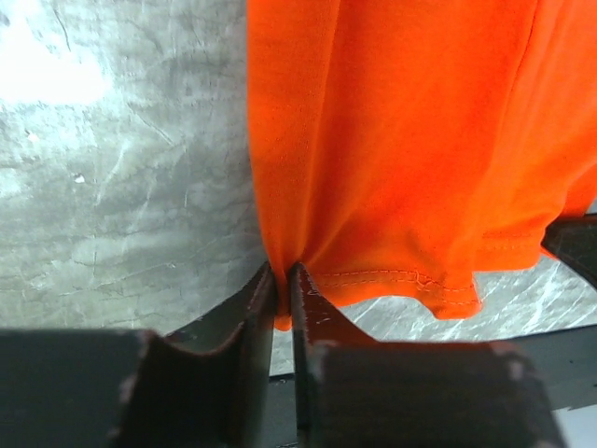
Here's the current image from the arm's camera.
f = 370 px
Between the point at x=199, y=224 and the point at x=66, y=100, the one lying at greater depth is the point at x=199, y=224.
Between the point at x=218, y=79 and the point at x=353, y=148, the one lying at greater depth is the point at x=353, y=148.
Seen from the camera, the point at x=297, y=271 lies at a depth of 131 millimeters.
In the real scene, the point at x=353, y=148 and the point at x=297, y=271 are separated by 47 millimeters, point to point.
